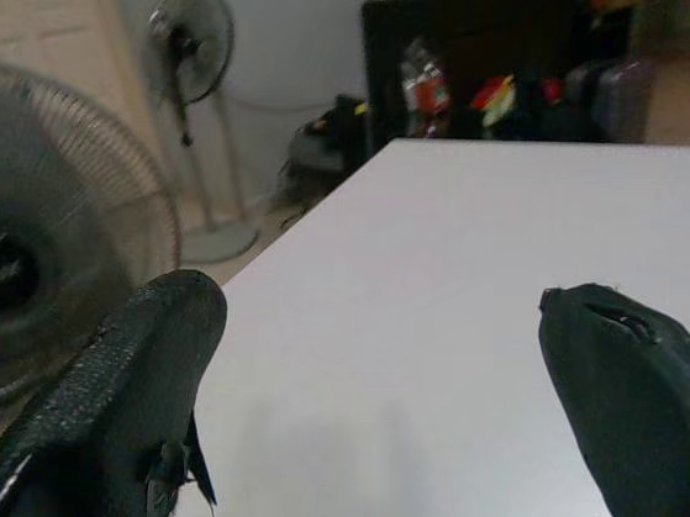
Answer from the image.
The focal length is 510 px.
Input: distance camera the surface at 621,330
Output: 3.0 inches
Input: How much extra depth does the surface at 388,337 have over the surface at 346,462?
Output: 3.8 inches
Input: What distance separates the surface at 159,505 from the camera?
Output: 2.8 inches
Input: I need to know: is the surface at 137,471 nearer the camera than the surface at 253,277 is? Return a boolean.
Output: true
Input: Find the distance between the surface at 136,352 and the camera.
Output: 2.6 inches
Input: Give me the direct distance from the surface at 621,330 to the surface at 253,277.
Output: 17.9 inches
